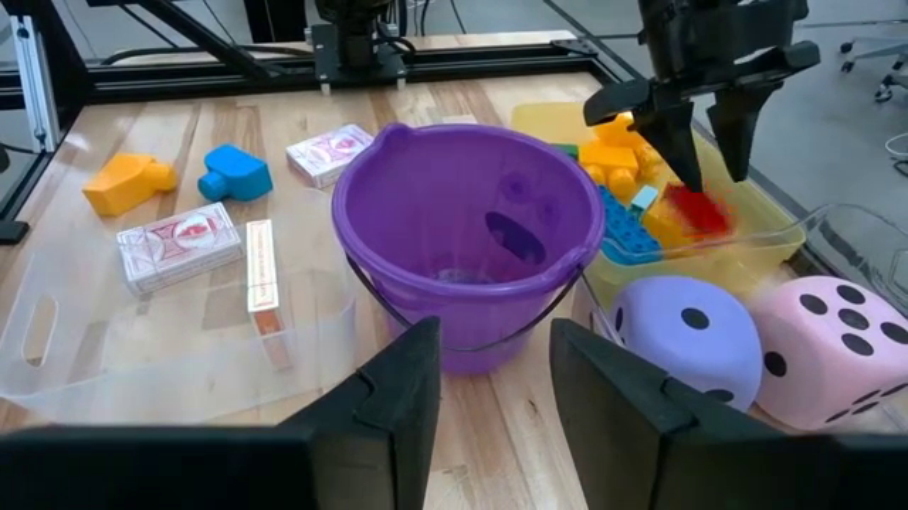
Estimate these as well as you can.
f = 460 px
> Q: lateral offset of the red-and-white card pack @ x=175, y=248 from the end effector's fingertips. Report lengths in inches. Just the number. Use signs: + is right.
-10.0
> Say whether the blue brick @ x=626, y=233 is left of the gripper.
nope
> i need the depth for the blue brick @ x=626, y=233
Report lengths in inches. Just the number.
15.8
